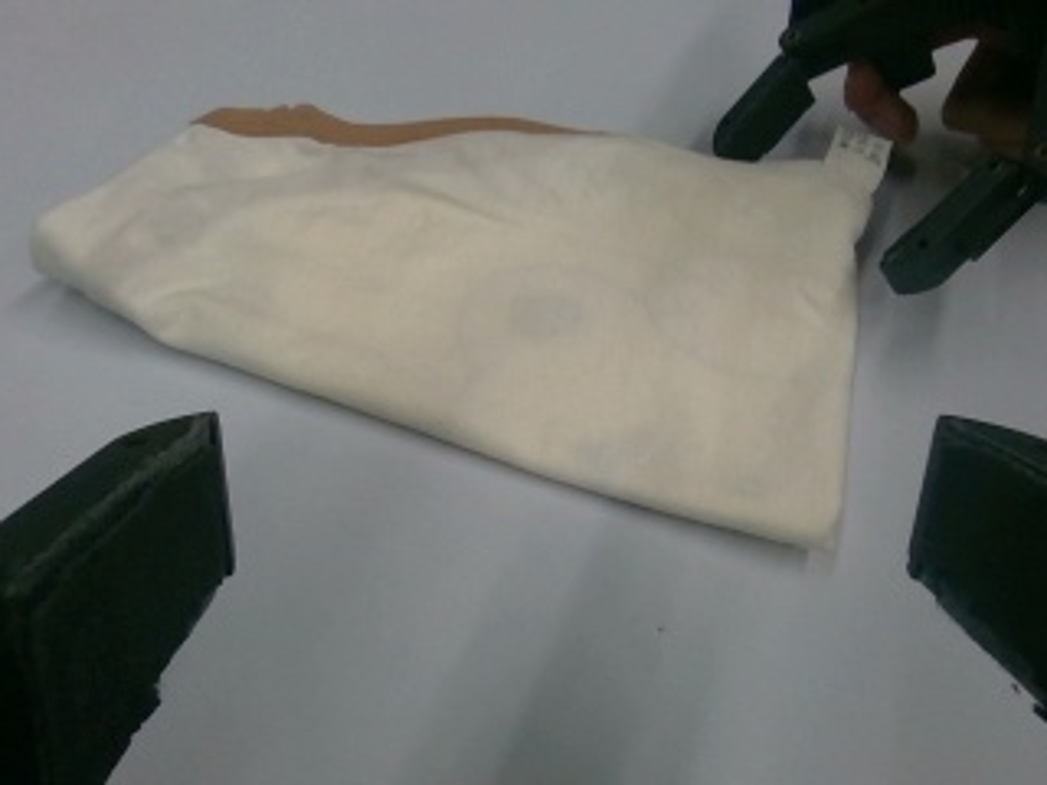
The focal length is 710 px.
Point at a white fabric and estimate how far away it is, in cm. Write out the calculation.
Pixel: (567, 299)
Opposite edges: (44, 269), (851, 356)
Span in the image = √((851 - 44)² + (356 - 269)²) = 812 px
Physical span ≈ 23.2 cm
Depth = focal length × physical span / span in the image = 710 × 23.2 / 812 = 20.3 cm
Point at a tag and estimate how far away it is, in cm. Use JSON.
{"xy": [862, 152], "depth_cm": 23.7}
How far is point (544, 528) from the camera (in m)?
0.176
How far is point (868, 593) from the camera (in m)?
0.172
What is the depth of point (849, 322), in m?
0.214
